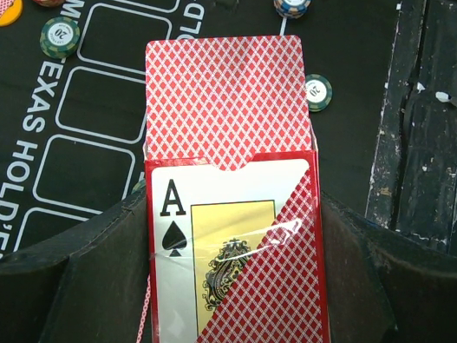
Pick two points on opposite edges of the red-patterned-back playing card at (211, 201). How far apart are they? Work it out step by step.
Actual size ≈ 6.2 cm
Edge pixels: (148, 204), (318, 197)
Apparent size = √((318 - 148)² + (204 - 197)²) = 170 px
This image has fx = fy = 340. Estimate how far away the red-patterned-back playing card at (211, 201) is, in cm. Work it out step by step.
Distance from the camera = focal length × actual size / apparent size = 340 × 6.2 / 170 = 12.4 cm
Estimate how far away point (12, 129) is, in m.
0.357
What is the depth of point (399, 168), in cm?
38.8
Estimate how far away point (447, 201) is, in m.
0.383
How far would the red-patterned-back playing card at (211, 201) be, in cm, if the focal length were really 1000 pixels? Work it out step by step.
Distance from the camera = focal length × actual size / apparent size = 1000 × 6.2 / 170 = 36.5 cm
